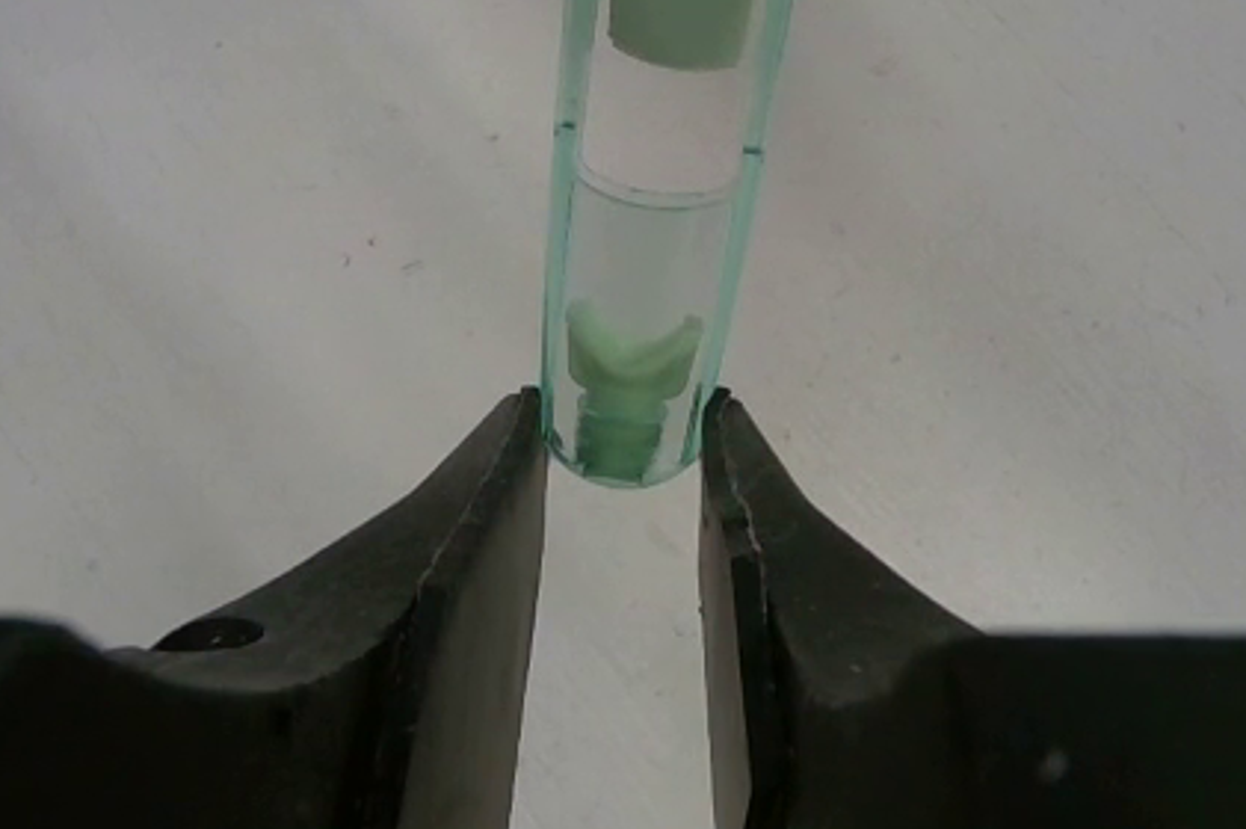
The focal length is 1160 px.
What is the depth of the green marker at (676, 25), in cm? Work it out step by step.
True span ≈ 2.6 cm
Edges: (566, 15), (787, 37)
Span in pixels = sqrt((787 - 566)^2 + (37 - 15)^2) = 222 px
Distance = focal length * true span / span in pixels = 1160 * 2.6 / 222 = 13.6 cm
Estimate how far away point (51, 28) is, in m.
0.34
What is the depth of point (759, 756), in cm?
6.8
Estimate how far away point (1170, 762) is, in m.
0.03
